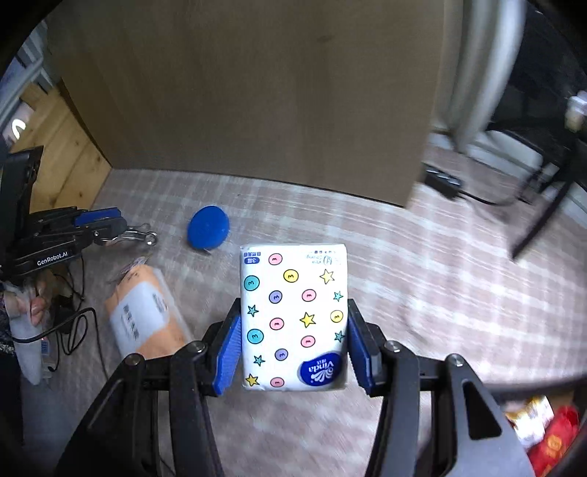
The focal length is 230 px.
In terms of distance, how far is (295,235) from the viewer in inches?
8.72

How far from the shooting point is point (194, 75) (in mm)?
128

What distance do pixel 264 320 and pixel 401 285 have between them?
0.455ft

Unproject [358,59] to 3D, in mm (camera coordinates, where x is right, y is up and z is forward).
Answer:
(37, 107, 94)

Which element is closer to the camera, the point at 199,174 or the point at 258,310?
the point at 258,310

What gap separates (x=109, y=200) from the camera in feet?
1.057

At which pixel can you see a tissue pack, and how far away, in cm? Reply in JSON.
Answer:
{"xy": [293, 317], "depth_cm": 10.0}

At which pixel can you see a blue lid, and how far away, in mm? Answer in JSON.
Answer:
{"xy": [208, 228], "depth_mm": 241}

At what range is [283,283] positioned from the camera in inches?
4.09

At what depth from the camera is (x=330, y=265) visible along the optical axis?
0.347 ft

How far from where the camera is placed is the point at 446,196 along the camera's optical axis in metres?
0.203

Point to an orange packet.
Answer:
(146,312)

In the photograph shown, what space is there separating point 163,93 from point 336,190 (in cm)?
19.9

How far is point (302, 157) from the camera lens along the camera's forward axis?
0.196 m

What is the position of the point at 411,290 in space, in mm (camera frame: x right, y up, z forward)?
(104, -41, 182)

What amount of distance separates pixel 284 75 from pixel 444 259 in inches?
8.07

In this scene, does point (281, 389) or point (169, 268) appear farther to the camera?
point (169, 268)

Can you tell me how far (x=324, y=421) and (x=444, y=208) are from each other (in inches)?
9.42

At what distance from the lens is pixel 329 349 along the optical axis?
9.7 centimetres

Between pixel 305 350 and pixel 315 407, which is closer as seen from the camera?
pixel 305 350

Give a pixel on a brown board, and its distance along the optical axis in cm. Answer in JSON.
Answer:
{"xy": [256, 91], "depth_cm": 13.5}
